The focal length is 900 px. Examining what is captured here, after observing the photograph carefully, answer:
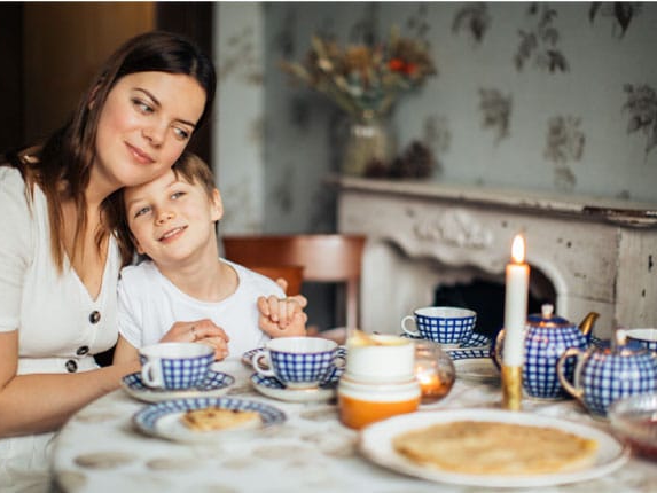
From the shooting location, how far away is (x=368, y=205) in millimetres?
3317

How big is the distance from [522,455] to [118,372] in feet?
2.47

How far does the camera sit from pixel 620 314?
90.1 inches

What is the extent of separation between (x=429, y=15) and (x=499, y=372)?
2111 mm

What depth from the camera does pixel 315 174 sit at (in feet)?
13.2

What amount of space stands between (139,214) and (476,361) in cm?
71

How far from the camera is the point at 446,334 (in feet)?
5.29

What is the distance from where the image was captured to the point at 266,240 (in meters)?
2.96

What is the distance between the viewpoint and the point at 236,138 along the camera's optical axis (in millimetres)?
4271

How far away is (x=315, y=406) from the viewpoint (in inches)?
52.0

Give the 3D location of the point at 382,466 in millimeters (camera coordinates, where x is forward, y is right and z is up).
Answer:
(1062, 63, -258)

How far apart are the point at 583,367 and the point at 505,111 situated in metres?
1.84

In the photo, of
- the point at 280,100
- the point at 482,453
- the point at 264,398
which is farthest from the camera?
the point at 280,100

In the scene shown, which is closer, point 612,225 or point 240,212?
point 612,225

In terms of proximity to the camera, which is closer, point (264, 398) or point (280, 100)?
point (264, 398)

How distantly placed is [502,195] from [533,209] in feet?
0.52

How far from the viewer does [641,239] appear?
229 cm

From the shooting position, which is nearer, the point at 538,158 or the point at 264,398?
the point at 264,398

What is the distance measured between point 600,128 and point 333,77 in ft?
3.57

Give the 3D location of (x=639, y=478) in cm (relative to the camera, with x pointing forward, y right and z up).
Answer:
(106, 36, -27)

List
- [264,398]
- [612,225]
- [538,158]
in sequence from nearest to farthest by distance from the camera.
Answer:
[264,398] → [612,225] → [538,158]

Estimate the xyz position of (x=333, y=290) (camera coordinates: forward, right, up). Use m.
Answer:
(4.11, 0.02, -0.20)

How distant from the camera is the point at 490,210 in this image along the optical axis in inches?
108
